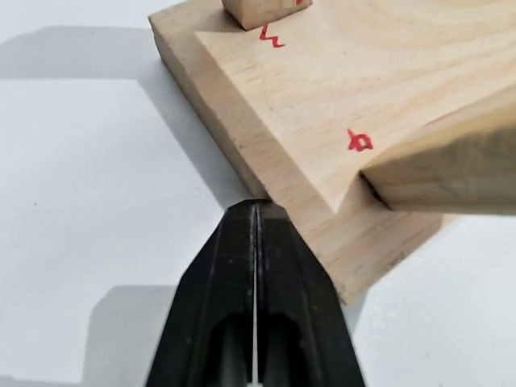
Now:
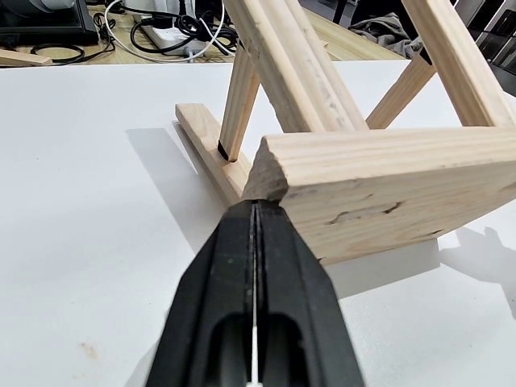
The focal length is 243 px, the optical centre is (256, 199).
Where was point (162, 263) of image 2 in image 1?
[84, 136]
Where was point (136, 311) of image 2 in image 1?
[46, 210]
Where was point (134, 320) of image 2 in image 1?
[42, 223]
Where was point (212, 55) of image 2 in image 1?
out of view
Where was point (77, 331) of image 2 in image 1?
out of view
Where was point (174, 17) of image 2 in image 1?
out of view
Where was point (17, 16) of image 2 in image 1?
out of view
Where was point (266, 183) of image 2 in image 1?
moved
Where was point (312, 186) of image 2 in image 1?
moved
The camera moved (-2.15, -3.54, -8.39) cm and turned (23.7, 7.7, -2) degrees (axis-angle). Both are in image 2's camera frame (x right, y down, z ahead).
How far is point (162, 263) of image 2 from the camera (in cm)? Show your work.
Same point in image 1: (84, 136)
Lens distortion: small
With the camera's turn undone = (84, 136) rotated by (-23.7, -7.7, 2) degrees = (36, 230)
Parallax in x = 36 − 162 = -126 px
Pixels from centre = 36 − 256 = -220 px
Depth = (focal length × move right − pixels from centre × move ahead) / parallax = (243 × (-2.15) − (-220) × (-8.39)) / (-126) = (-522.45 − 1845.8) / (-126) = -2368.25 / (-126) = 18.8 cm
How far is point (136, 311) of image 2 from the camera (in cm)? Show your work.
Same point in image 1: (46, 210)
Lens distortion: small
With the camera's turn undone = (46, 210) rotated by (-23.7, -7.7, 2) degrees = (-53, 319)
Parallax in x = -53 − 136 = -189 px
Pixels from centre = -53 − 256 = -309 px
Depth = (focal length × move right − pixels from centre × move ahead) / parallax = (243 × (-2.15) − (-309) × (-8.39)) / (-189) = (-522.45 − 2592.51) / (-189) = -3114.96 / (-189) = 16.5 cm
